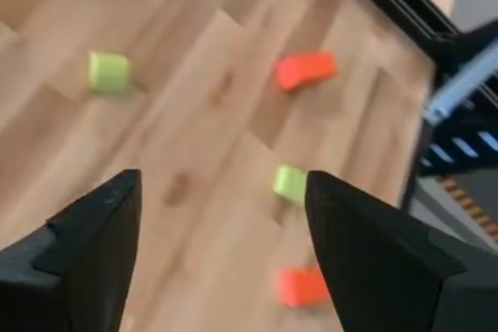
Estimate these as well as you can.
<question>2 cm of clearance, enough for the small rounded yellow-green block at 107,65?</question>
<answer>no</answer>
